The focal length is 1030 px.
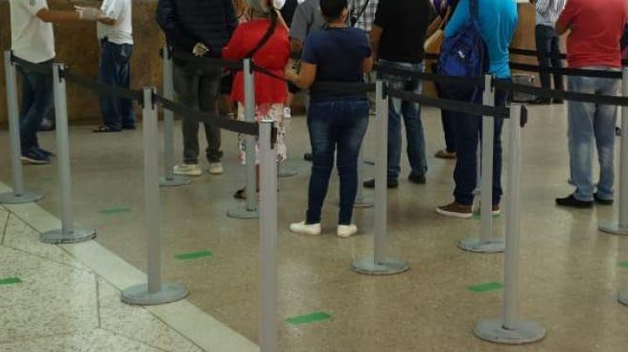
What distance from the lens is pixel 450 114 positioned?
321 inches

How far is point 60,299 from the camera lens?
526 cm

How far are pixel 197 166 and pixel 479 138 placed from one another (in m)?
2.55

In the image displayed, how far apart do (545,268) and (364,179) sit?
261cm

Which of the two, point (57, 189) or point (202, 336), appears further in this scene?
point (57, 189)

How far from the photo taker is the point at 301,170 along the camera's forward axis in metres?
8.88

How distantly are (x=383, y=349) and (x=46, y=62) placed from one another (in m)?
5.29

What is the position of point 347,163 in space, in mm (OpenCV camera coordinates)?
(206, -77, 6334)

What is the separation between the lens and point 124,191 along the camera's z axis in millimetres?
7958

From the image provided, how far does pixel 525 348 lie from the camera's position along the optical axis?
4627 millimetres

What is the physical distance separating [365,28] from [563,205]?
2646 millimetres

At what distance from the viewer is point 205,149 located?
9.85 meters

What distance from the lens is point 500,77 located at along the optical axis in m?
7.31

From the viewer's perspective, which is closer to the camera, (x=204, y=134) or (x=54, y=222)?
(x=54, y=222)

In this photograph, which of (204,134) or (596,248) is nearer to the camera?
(596,248)

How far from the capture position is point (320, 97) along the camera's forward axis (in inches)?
245

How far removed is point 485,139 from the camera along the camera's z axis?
5855 mm

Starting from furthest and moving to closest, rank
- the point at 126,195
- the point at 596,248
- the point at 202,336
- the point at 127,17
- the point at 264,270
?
the point at 127,17, the point at 126,195, the point at 596,248, the point at 202,336, the point at 264,270

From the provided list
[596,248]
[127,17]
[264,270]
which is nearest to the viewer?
[264,270]

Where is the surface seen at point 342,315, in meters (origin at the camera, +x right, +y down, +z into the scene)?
(0.14, 0.68, 5.06)

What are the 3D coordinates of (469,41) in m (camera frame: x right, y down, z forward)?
(1.06, -0.92, 7.05)

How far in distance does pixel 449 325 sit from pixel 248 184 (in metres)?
2.50

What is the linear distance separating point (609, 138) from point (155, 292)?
12.4 ft
